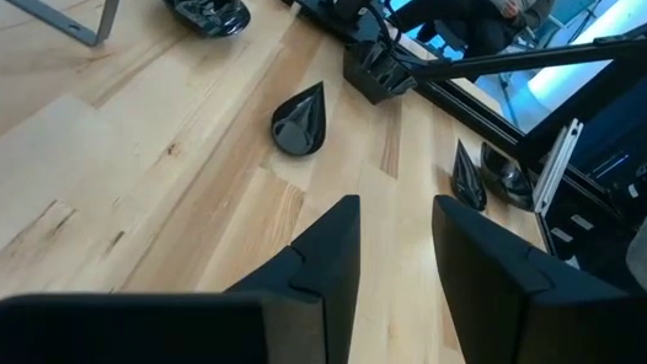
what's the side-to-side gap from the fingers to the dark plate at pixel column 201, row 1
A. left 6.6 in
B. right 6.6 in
A
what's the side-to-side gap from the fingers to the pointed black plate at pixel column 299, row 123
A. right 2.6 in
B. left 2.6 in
B
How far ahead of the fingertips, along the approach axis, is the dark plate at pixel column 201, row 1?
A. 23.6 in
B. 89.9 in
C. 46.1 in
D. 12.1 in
D
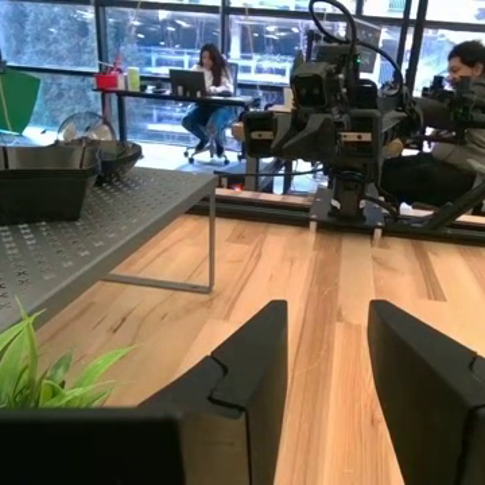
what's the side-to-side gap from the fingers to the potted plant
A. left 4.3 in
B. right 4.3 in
A
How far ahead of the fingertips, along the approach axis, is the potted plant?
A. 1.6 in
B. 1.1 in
B
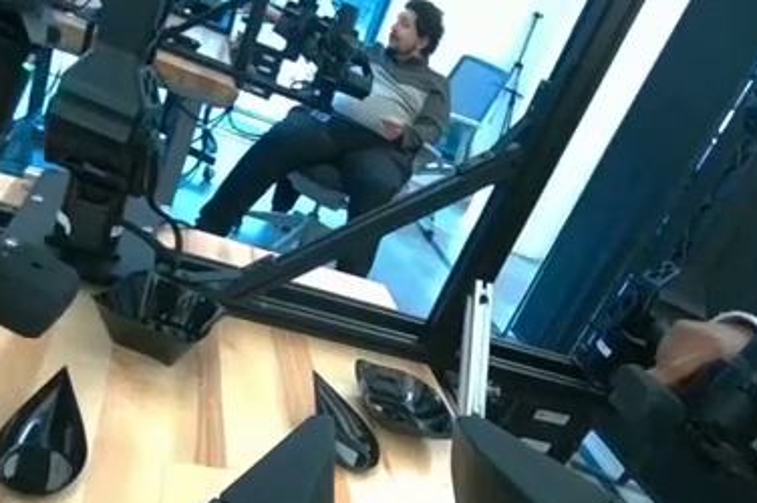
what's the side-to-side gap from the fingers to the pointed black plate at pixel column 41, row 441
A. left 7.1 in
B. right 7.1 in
A
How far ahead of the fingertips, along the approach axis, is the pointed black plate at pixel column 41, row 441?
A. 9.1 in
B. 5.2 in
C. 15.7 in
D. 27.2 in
A
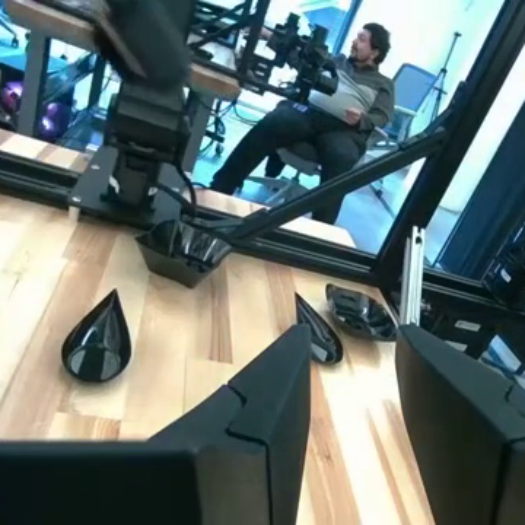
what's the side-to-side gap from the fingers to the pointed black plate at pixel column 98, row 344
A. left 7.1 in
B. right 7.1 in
A
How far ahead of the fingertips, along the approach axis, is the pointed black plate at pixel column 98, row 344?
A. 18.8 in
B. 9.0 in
B
